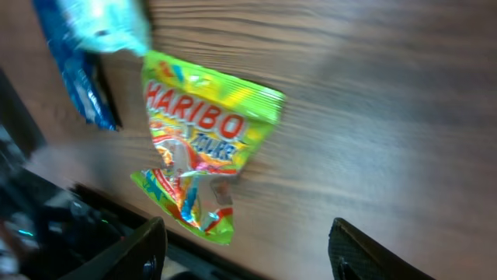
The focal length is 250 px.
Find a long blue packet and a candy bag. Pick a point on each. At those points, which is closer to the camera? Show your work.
Long blue packet: pixel (74, 61), depth: about 25.6 cm
Candy bag: pixel (213, 111), depth: about 21.4 cm
Depths: 21.4 < 25.6
Closer to the camera: candy bag
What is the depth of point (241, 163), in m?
0.22
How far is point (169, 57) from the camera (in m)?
0.22
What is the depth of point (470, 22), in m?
0.12
